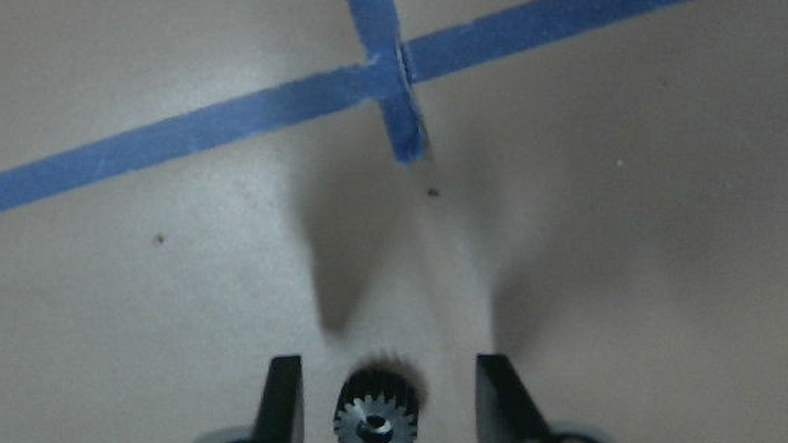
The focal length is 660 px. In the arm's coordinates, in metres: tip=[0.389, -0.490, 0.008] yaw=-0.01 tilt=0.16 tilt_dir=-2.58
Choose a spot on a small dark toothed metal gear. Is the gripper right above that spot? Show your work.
Small dark toothed metal gear: at (375, 419)
Going straight down, the gripper lands at: (390, 372)
Offset right in the picture ≈ -0.005 m
Offset up in the picture ≈ -0.013 m
Picture right, in the arm's axes = (cos(yaw), sin(yaw)) = (cos(-0.01), sin(-0.01)) = (1.000, -0.010)
Picture up, in the arm's axes = (-sin(yaw), cos(yaw)) = (0.010, 1.000)
Move = offset right * picture right + offset up * picture up = -0.005 * (1.000, -0.010) + (-0.013) * (0.010, 1.000) = (-0.005, -0.013) m
New position = tip + move = (0.389, -0.490) + (-0.005, -0.013) = (0.384, -0.503) m
Length of the move = sqrt((-0.005)^2 + (-0.013)^2) = 0.014 m
Lined up (within 0.02 m)? 0.014 < 0.02, so yes
